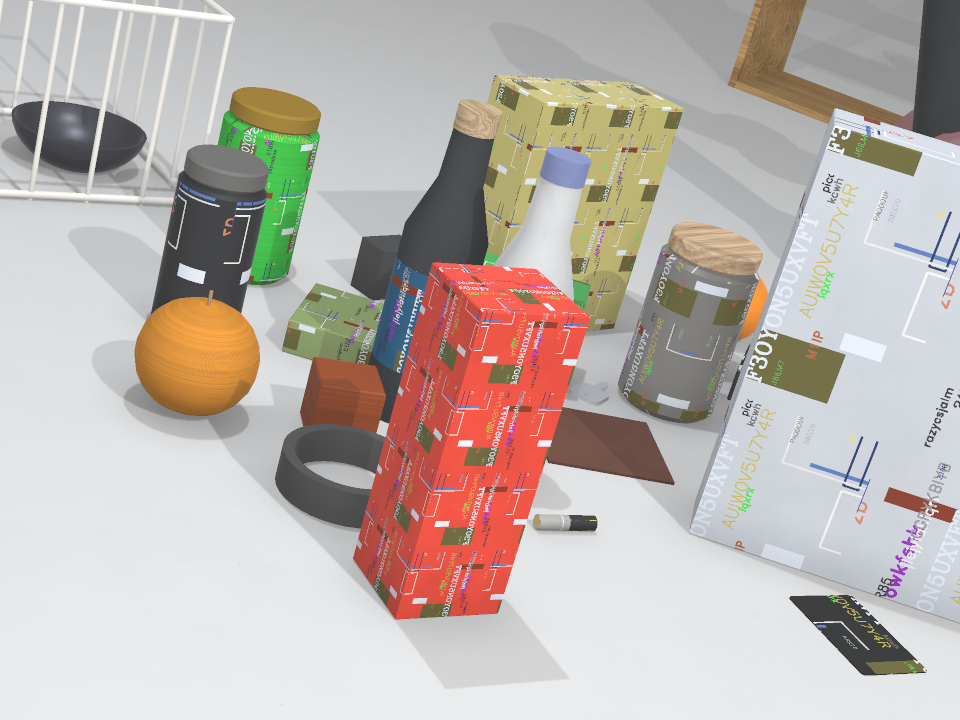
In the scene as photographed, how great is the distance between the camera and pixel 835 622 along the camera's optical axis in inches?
43.12

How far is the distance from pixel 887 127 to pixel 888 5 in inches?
115.35

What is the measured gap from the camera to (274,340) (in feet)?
4.169

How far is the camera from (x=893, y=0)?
12.975ft

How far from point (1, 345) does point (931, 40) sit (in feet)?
2.915

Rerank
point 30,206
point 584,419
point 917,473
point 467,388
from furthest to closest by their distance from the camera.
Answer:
point 30,206 > point 584,419 > point 917,473 > point 467,388

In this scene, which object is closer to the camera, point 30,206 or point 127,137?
point 30,206

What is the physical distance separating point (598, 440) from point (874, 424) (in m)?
0.228

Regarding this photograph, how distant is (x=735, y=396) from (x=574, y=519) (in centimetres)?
13.9

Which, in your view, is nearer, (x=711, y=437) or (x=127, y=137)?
(x=711, y=437)

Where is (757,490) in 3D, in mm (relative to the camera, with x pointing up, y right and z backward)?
(-88, 188, -1137)

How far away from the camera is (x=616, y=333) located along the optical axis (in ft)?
4.836

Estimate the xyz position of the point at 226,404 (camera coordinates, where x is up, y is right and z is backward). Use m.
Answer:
(-0.029, -0.167, -1.106)

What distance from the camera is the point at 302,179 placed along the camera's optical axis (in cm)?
133.4

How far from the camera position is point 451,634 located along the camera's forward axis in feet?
3.162

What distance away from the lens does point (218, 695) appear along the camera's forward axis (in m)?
0.855

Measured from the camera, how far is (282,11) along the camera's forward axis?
7.367 feet
